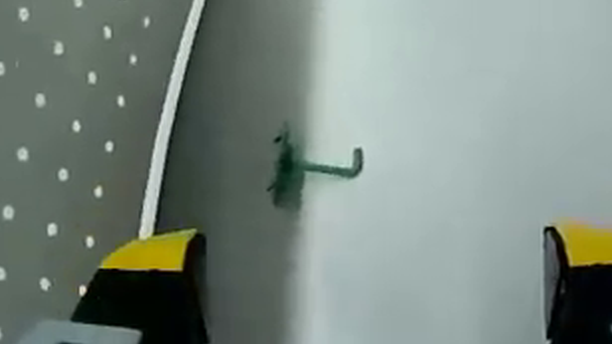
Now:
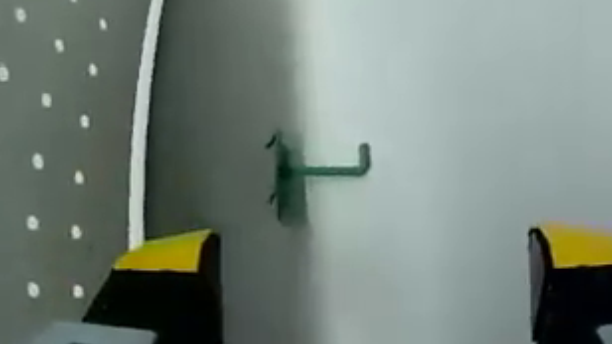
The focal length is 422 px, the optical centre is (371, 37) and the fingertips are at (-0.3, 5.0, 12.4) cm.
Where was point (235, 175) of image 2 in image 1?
[243, 165]
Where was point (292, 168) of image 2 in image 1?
[293, 162]
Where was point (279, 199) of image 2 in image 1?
[276, 189]
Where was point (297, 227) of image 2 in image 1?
[291, 216]
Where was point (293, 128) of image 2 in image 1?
[299, 127]
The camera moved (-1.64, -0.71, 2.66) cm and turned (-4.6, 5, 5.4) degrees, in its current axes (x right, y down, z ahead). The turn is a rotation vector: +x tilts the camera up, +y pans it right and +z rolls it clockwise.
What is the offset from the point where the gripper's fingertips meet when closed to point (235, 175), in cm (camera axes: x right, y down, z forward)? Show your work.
Same point in image 1: (243, 165)
Lens distortion: significant, but it mostly cancels in the depth
Corrected for the turn = (243, 165) rotated by (4.6, -5, -5.4) degrees = (216, 145)
Parallax in y = 145 − 175 = -30 px
Pixels from centre = 145 − 37 = 108 px
Depth = (focal length × move down − pixels from centre × move ahead) ÷ parallax = (422 × (-0.71) − 108 × 2.66) ÷ (-30) = (-299.62 − 287.28) ÷ (-30) = -586.9 ÷ (-30) = 19.6 cm
Right of the camera ≈ -6.8 cm
Down from the camera ≈ 6.9 cm
From the fingertips = (right, down, depth) − fingertips = (-6.8, 6.9, 19.6) − (-0.3, 5.0, 12.4) = (-6.5, 1.9, 7.2) cm
If I closed now, would that point be between the fingertips? no
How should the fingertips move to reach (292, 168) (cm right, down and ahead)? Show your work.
Same point in image 1: (293, 162)
Lens distortion: small
Corrected for the turn = (293, 162) rotated by (4.6, -5, -5.4) degrees = (267, 136)
Parallax in y = 136 − 168 = -32 px
Pixels from centre = 136 − 37 = 99 px
Depth = (focal length × move down − pixels from centre × move ahead) ÷ parallax = (422 × (-0.71) − 99 × 2.66) ÷ (-32) = (-299.62 − 263.34) ÷ (-32) = -562.96 ÷ (-32) = 17.6 cm
Right of the camera ≈ -3.5 cm
Down from the camera ≈ 5.7 cm
From the fingertips = (right, down, depth) − fingertips = (-3.5, 5.7, 17.6) − (-0.3, 5.0, 12.4) = (-3.2, 0.7, 5.2) cm
If I closed now, would that point be between the fingertips? no
